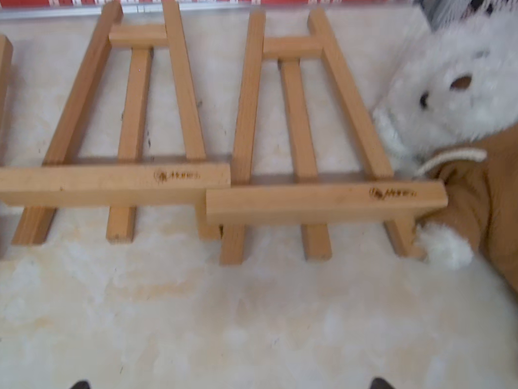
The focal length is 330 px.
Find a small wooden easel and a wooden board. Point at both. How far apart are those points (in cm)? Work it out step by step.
Small wooden easel: pixel (122, 185), depth ≈ 26.2 cm
Wooden board: pixel (338, 202), depth ≈ 26.2 cm
Gap in the image plane ≈ 17.2 cm
Depth gap = 26.2 − 26.2 = 0.0 cm
Distance = √(gap in the image plane² + depth gap²) = √(17.2² + 0.0²) = 17.2 cm
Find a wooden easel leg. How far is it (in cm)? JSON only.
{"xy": [31, 233], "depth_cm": 27.6}
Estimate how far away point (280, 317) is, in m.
0.27
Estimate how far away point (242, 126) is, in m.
0.32
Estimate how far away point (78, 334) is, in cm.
26.1
